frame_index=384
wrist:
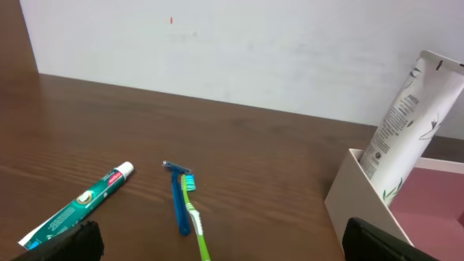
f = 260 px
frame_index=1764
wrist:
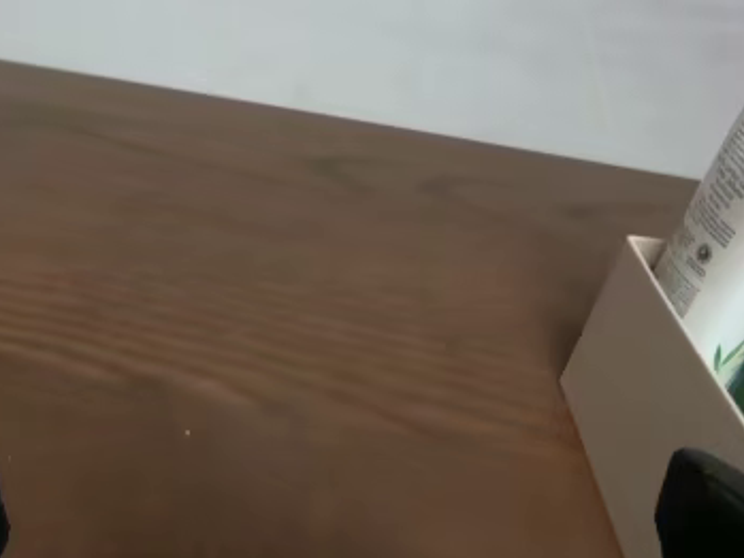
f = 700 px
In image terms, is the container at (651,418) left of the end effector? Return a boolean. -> false
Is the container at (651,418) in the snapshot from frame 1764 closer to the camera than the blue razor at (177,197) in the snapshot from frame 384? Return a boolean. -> true
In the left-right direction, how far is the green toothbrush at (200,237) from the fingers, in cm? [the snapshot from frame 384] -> left by 1.7 cm
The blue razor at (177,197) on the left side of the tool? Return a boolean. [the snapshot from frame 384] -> true
